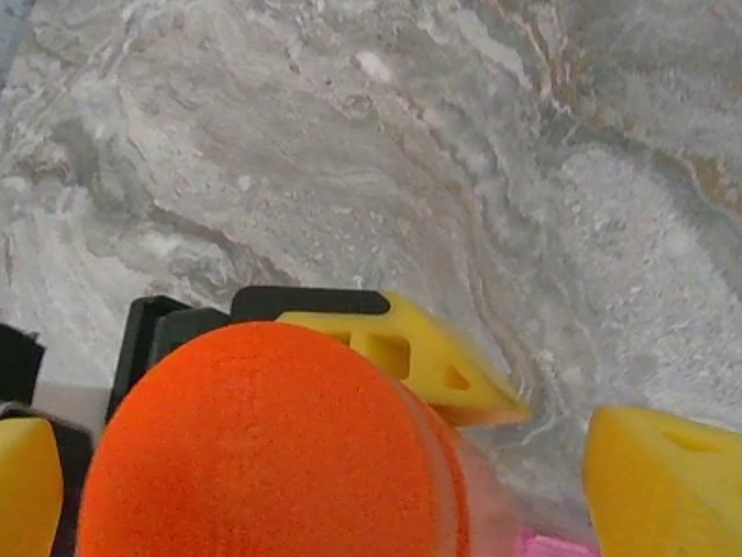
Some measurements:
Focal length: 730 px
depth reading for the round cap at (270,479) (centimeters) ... 9.3
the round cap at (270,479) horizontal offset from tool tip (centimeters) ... left by 0.7
